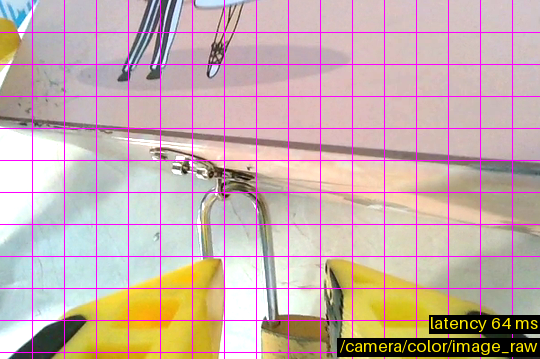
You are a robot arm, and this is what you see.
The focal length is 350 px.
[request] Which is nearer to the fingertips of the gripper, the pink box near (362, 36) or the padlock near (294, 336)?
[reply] The padlock.
